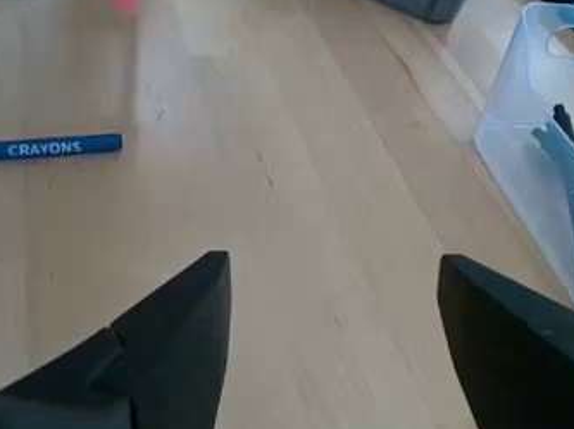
Measure the gap from the fingertips to the blue crayon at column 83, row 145. Reply in plain English.
=> About 19.8 cm.
